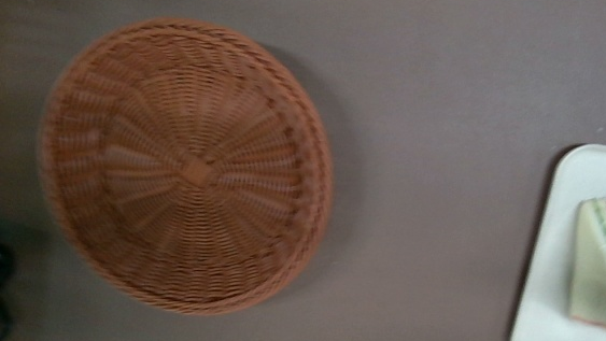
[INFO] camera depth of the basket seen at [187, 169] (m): 0.447
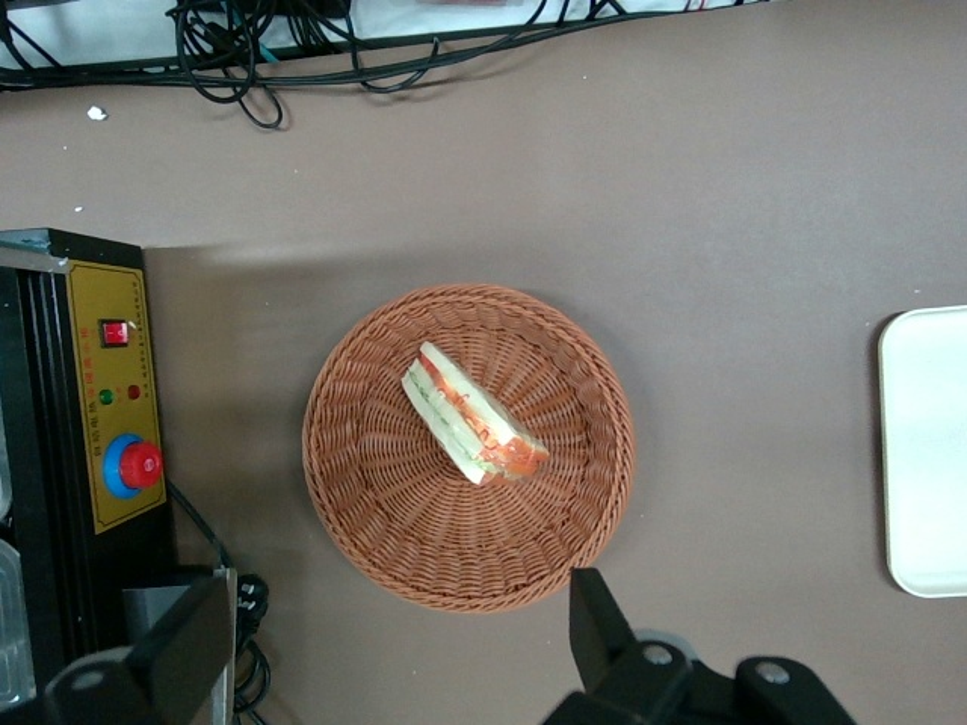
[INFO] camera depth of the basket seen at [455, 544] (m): 0.562
